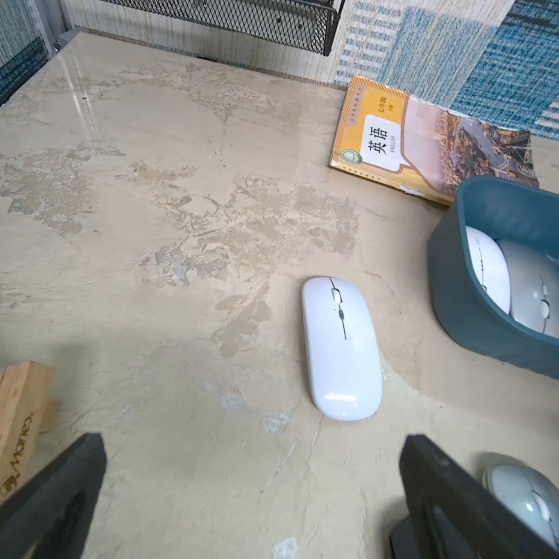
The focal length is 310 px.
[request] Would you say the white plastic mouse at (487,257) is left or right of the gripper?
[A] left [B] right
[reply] [B] right
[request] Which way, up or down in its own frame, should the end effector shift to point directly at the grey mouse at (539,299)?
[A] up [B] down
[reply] [B] down
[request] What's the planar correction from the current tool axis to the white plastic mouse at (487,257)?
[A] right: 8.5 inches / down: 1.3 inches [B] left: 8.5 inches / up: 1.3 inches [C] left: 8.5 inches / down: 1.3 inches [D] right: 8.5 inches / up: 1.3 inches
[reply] [A] right: 8.5 inches / down: 1.3 inches
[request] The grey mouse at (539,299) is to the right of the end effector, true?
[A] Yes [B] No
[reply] [A] Yes
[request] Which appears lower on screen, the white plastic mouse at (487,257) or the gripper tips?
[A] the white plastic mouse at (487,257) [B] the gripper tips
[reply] [B] the gripper tips
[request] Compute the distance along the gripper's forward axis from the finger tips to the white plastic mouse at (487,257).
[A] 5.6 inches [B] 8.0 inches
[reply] [B] 8.0 inches
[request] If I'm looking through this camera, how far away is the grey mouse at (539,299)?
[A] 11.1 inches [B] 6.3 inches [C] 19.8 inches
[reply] [A] 11.1 inches
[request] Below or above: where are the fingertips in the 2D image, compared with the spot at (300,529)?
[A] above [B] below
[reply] [A] above
